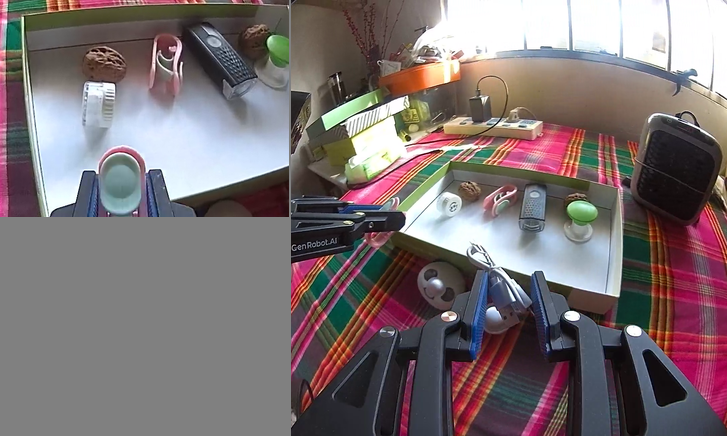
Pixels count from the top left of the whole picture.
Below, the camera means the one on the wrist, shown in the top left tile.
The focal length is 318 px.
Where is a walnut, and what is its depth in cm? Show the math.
Pixel: (104, 63)
Endpoints: (82, 61), (127, 65)
Span in pixels = √((127 - 82)² + (65 - 61)²) = 45 px
Actual span ≈ 3.0 cm
Distance from the camera = focal length × actual span / span in pixels = 318 × 3.0 / 45 = 21.2 cm
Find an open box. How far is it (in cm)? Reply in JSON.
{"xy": [38, 161], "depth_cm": 15.2}
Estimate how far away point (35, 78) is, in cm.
21.8
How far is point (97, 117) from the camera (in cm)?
18.2
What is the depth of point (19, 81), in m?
0.217
